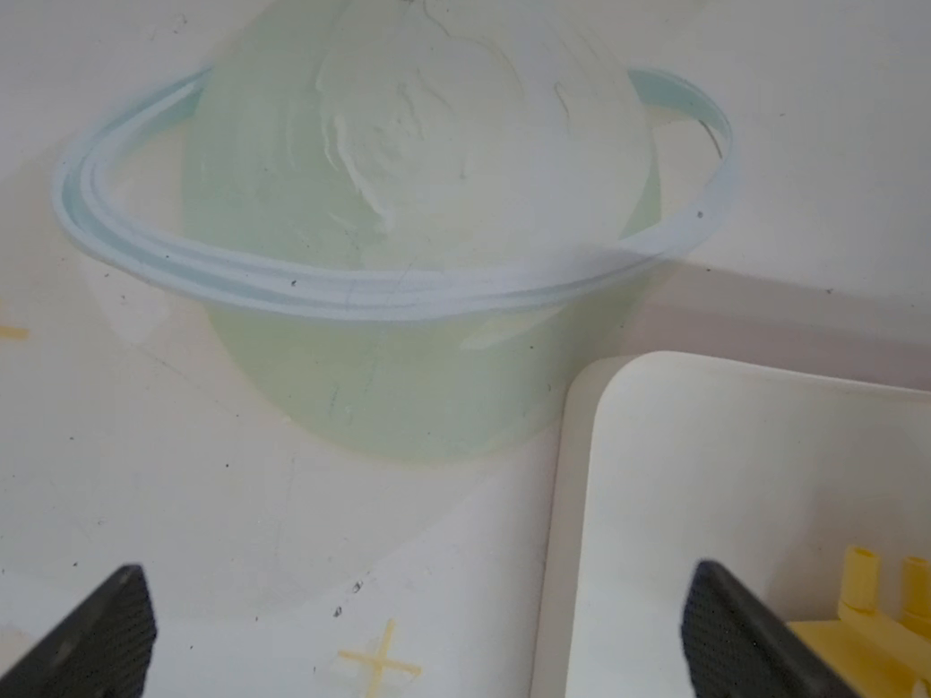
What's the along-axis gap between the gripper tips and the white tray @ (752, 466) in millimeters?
134 mm.
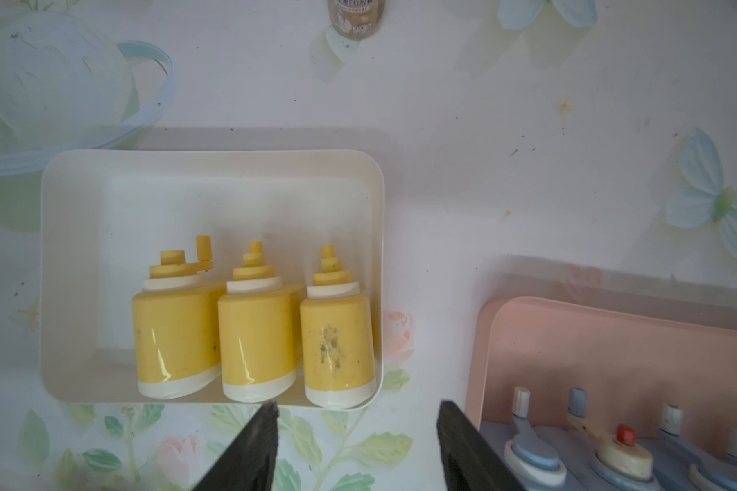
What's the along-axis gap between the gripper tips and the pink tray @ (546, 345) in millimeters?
124 mm.
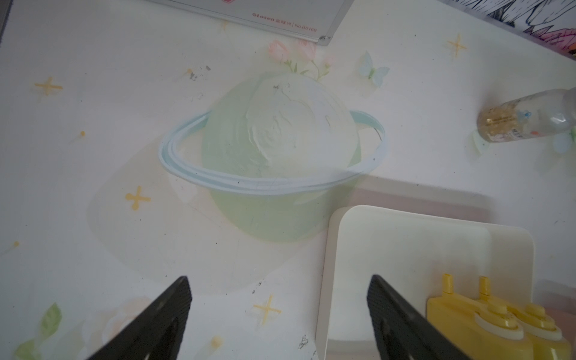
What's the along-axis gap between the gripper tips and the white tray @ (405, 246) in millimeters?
135 mm.
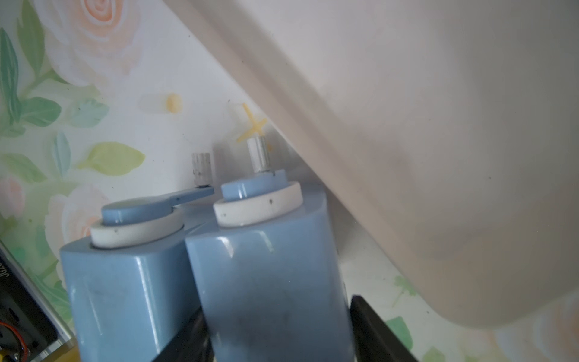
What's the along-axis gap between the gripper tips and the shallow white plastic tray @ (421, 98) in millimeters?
60 mm.
